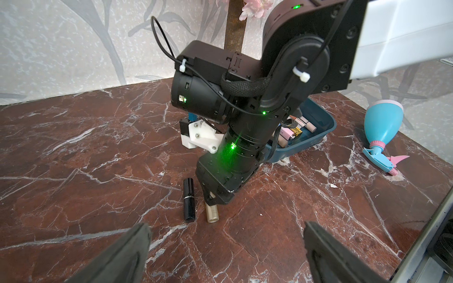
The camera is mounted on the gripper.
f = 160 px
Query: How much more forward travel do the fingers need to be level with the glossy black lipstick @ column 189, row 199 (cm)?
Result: 15.3
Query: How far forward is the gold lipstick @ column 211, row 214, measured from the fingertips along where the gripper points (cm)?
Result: 13.6
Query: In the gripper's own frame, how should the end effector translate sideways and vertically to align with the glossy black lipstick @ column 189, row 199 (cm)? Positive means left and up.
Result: [6.6, -13.5]
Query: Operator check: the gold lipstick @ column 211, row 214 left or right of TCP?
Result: left
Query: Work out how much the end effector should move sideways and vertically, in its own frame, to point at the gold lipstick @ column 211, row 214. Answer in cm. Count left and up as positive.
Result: [2.4, -15.2]
